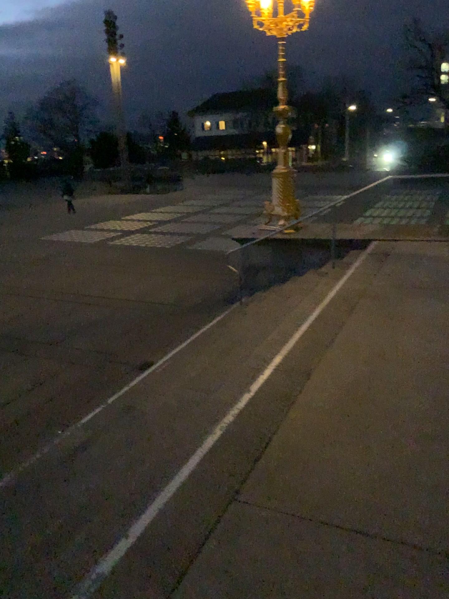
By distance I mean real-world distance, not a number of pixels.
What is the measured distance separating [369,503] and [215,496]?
675 millimetres

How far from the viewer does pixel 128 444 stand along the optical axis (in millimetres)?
3271

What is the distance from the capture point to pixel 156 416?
359 centimetres

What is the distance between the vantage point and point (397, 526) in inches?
79.0

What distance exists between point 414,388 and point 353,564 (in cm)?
145

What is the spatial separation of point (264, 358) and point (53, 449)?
188 centimetres

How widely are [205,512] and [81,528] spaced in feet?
2.03

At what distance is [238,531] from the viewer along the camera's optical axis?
6.68 feet

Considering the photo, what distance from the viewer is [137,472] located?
2730 mm

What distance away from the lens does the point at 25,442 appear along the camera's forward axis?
470 centimetres

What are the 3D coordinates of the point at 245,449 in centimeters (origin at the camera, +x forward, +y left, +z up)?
(258, -11, -81)

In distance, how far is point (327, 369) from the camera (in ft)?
11.2

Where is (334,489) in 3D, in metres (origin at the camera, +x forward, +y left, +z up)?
(2.24, -0.50, -0.88)

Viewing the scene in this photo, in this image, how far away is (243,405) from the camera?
9.88 feet

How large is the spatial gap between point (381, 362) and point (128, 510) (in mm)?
1972

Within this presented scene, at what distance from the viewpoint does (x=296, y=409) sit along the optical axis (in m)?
2.93

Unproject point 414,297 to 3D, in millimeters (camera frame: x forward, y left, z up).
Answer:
(4656, -1779, -40)
